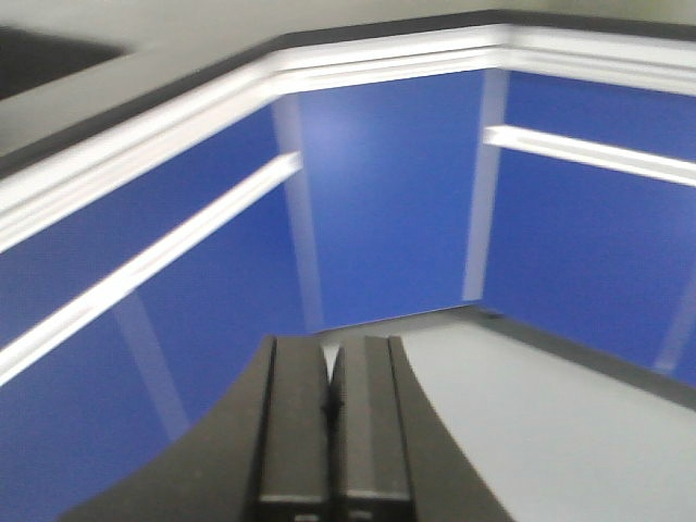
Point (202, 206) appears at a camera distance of 777 millimeters.
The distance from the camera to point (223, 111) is 808 millimeters.
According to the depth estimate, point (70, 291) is 641 millimeters from the camera.
